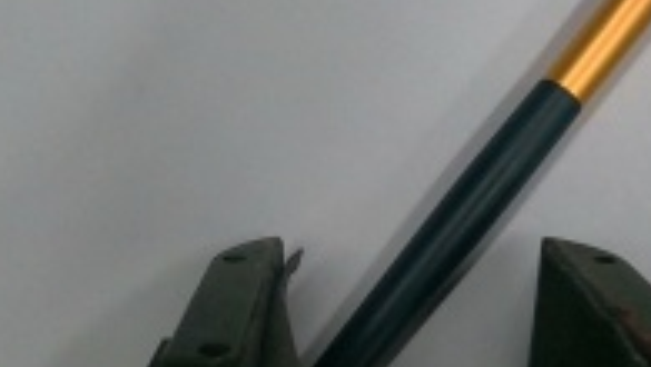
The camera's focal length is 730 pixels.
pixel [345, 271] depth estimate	10.8 cm
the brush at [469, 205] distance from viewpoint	9.3 cm
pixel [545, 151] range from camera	10.4 cm
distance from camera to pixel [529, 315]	10.6 cm
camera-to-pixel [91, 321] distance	10.8 cm
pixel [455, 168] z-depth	10.9 cm
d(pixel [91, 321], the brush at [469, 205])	5.8 cm
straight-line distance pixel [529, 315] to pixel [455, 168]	2.5 cm
